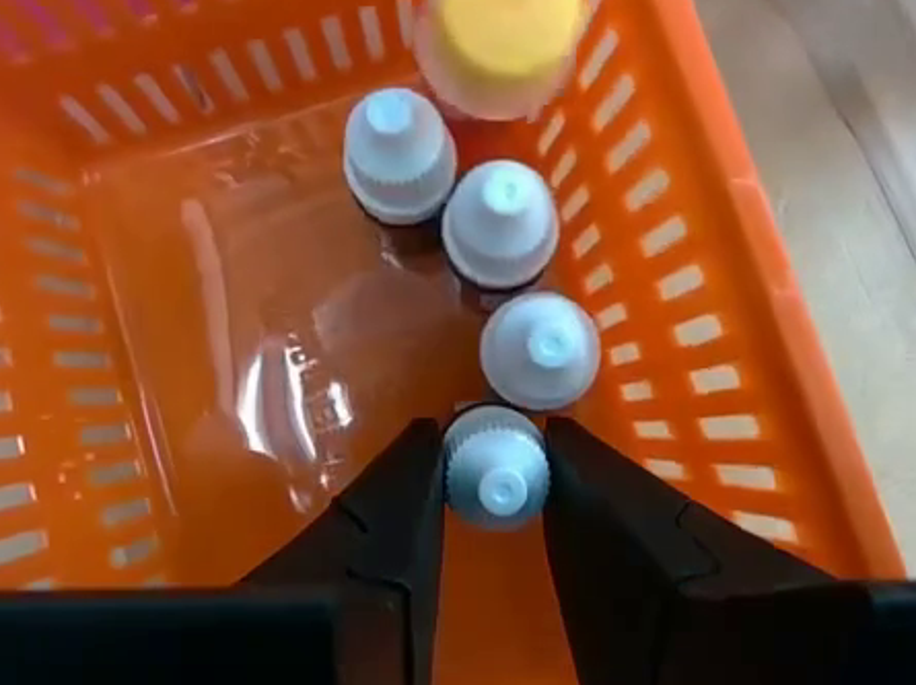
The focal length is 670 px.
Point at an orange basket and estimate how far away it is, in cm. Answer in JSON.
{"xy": [126, 340], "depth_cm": 13.1}
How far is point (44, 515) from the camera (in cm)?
10.4
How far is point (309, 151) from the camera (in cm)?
13.4
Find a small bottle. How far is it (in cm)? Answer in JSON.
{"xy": [538, 334], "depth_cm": 8.9}
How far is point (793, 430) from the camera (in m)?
0.075
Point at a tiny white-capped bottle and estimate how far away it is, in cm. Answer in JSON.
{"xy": [501, 221], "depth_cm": 9.0}
